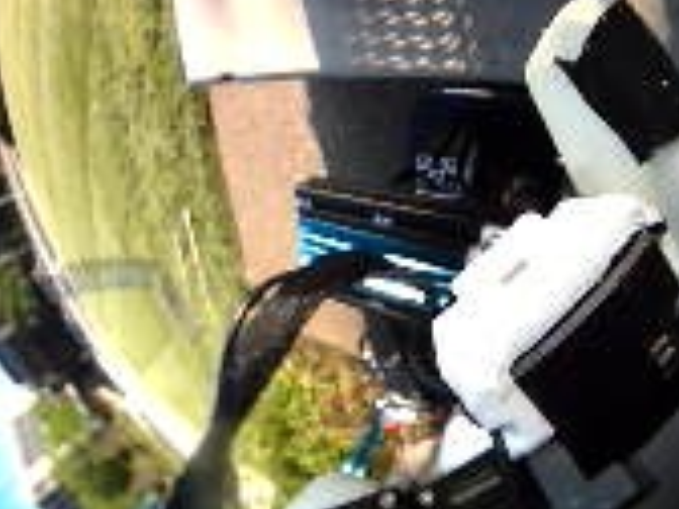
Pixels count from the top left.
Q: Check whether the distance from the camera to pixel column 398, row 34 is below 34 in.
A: Yes.
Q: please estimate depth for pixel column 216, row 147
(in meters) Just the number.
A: 1.498
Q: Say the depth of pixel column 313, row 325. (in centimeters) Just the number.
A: 190.2
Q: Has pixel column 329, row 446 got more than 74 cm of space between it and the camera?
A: Yes.
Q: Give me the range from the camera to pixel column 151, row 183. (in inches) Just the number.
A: 79.9
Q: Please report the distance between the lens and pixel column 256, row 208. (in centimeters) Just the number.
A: 157.4
